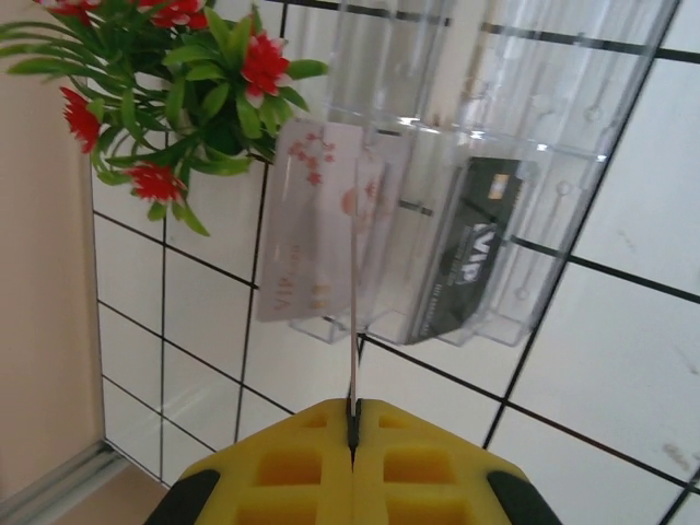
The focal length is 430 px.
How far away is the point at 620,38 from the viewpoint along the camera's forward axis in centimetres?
19.2

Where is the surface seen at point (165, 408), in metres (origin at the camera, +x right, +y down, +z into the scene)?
(-0.191, 0.151, 0.452)

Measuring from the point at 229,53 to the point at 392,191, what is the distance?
0.088 m

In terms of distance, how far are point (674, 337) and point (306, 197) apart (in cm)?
19.5

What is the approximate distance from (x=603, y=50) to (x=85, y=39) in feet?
0.711

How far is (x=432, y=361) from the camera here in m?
0.284

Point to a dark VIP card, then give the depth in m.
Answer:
[465, 258], 0.196 m

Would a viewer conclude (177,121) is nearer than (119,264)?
Yes

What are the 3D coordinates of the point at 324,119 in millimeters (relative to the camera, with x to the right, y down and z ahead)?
(-15, -92, 273)

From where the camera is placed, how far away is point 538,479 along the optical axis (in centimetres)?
27.2

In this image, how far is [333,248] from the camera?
0.186m

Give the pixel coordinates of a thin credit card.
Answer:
[352, 317]

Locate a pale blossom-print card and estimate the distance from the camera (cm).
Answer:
(313,234), 17.9 cm

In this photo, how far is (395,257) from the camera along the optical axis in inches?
10.85

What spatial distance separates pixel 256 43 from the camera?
0.181 meters

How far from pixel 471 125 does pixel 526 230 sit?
0.208 feet

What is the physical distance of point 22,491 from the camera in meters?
0.502

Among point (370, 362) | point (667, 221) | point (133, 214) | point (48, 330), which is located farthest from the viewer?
point (48, 330)

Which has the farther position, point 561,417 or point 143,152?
point 143,152

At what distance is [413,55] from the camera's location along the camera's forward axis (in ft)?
0.773
